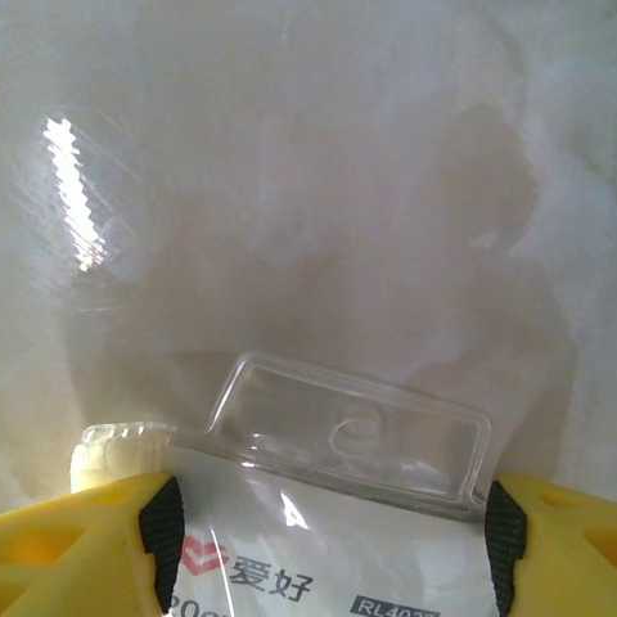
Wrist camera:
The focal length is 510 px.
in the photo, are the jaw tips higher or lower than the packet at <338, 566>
higher
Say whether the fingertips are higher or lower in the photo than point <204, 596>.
higher
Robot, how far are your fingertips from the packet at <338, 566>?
0.014 metres
